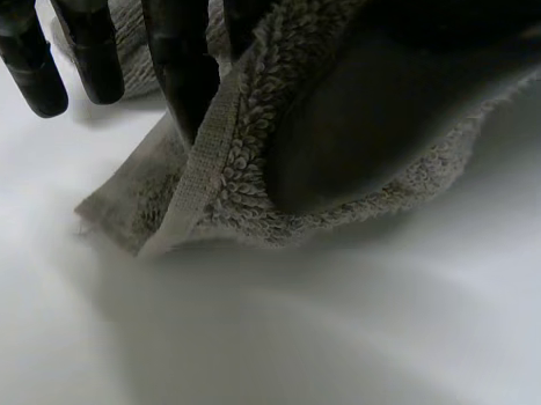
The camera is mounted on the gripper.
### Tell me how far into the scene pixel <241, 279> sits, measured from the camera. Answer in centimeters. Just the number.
23.3

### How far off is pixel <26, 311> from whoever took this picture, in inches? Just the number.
9.4

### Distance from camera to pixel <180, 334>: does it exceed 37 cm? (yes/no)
No

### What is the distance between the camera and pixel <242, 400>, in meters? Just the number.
0.193

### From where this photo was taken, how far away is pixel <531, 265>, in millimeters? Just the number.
206

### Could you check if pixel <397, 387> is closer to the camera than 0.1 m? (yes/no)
No

